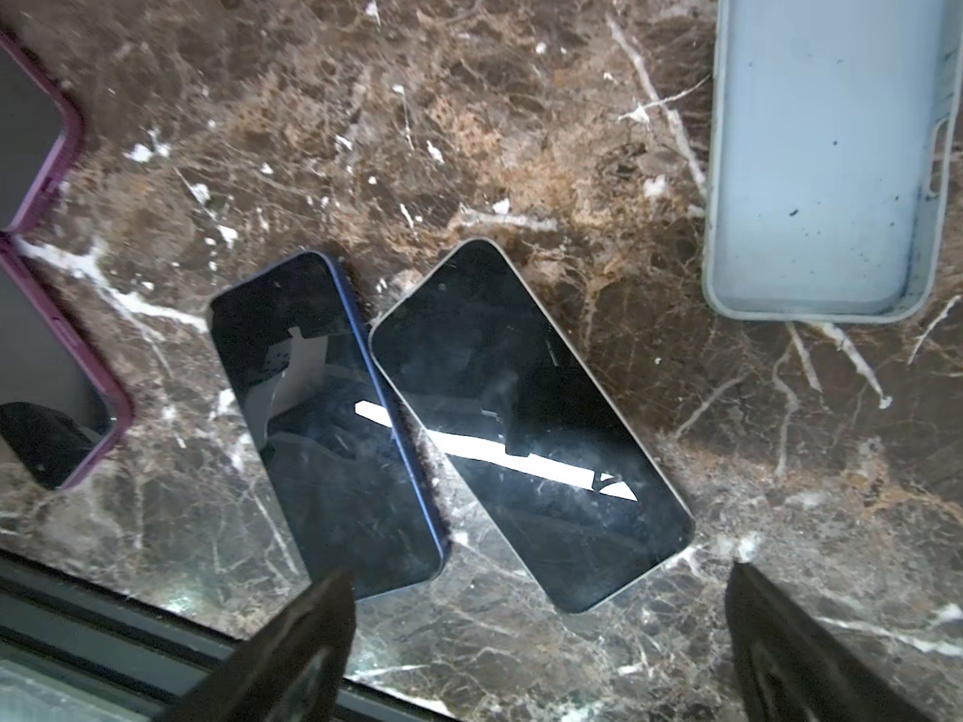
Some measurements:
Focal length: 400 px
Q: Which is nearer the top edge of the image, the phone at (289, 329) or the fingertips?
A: the phone at (289, 329)
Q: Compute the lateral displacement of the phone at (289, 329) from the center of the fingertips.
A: left by 0.108 m
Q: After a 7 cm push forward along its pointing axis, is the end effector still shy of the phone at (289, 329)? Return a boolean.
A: true
